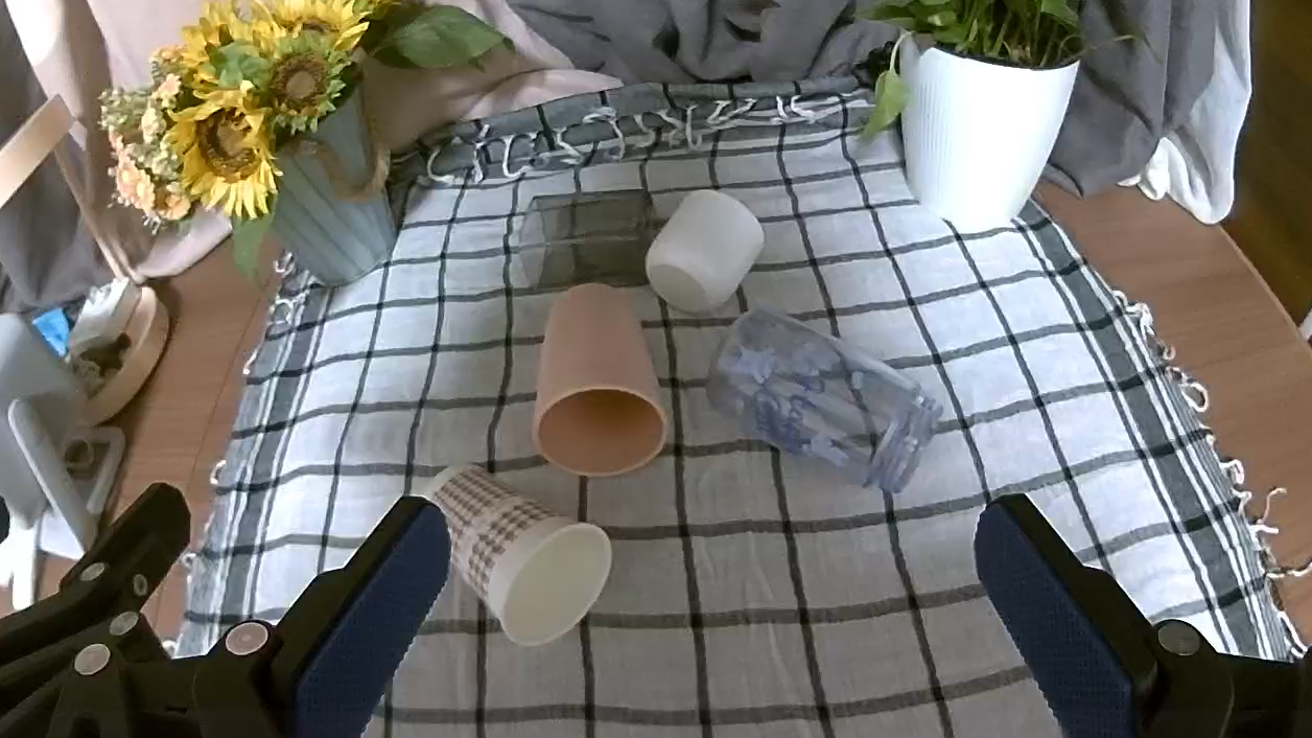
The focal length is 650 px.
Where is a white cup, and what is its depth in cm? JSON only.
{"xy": [705, 249], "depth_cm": 41.9}
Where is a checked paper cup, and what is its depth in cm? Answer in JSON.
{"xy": [520, 566], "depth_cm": 26.7}
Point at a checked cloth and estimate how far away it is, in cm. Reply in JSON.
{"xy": [703, 696], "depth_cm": 28.0}
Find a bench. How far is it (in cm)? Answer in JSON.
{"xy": [1257, 289], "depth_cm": 42.1}
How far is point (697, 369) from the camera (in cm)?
42.1
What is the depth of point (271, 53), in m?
0.337
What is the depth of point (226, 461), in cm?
39.3
